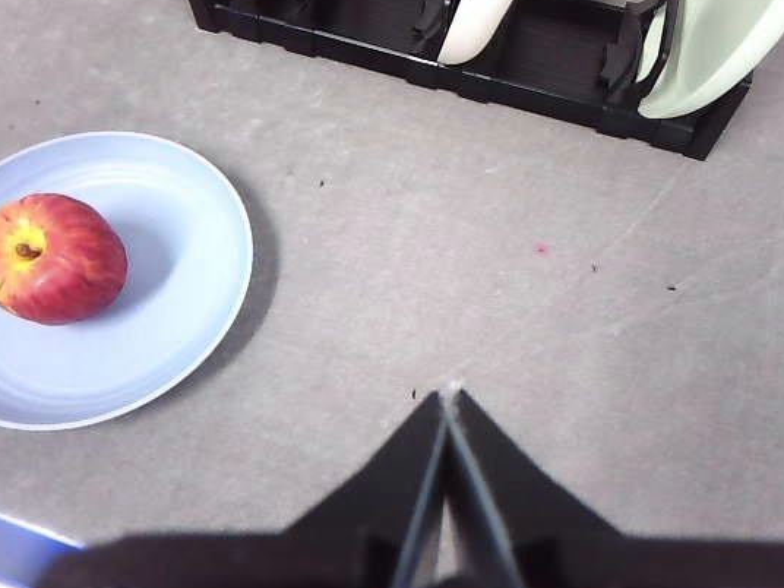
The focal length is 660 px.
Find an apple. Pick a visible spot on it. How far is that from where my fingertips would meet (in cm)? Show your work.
Where the fingertips would meet: pixel (450, 407), depth ≈ 13.4 cm
Apple: pixel (47, 256), depth ≈ 35.0 cm
Ahead = object depth − fingertip depth = 35.0 − 13.4 = 21.6 cm
Right of the fingertips ≈ -21.3 cm
Down from the fingertips ≈ -3.8 cm
Straight-line distance = √(ahead² + right² + down²) = √(21.6² + (-21.3)² + (-3.8)²) = 30.6 cm
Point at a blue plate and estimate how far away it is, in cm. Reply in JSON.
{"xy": [79, 373], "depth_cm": 39.0}
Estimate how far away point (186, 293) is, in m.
0.420
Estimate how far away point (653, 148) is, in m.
0.502
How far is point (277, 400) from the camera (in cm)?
39.7
